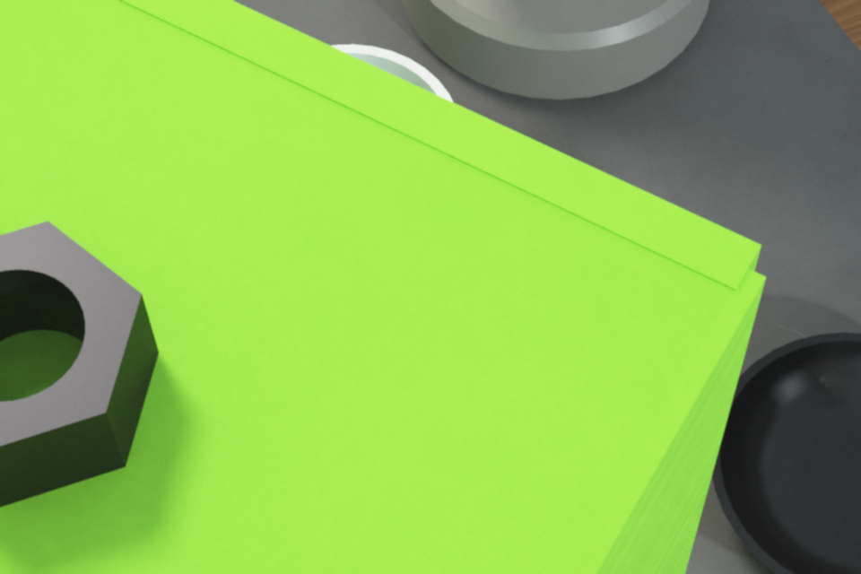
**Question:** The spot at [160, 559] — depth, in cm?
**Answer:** about 30 cm

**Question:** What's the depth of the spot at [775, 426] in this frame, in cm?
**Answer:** about 57 cm

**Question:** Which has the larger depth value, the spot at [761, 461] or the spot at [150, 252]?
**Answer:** the spot at [761, 461]

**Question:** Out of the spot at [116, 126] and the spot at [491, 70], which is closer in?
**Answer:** the spot at [116, 126]

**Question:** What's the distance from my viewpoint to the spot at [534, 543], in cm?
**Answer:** about 30 cm

